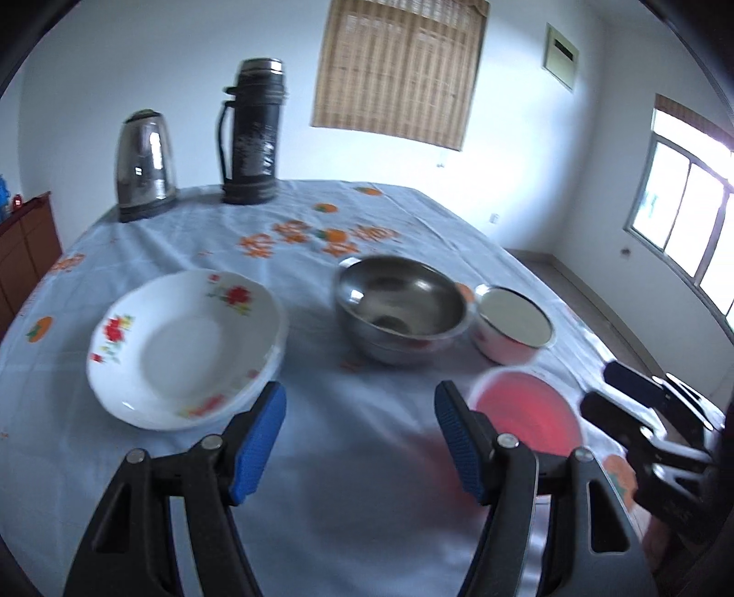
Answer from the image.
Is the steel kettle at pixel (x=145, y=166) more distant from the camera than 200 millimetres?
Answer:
yep
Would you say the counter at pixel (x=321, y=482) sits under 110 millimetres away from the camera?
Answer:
nope
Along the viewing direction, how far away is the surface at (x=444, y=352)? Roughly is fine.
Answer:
roughly 283 millimetres
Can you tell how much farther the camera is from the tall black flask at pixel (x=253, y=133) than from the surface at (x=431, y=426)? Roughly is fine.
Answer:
roughly 237 millimetres
